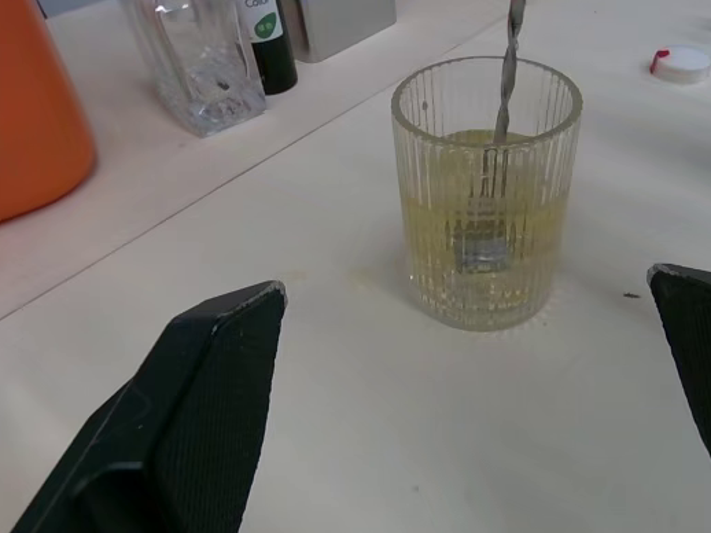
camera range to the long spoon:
223 mm
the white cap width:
39 mm
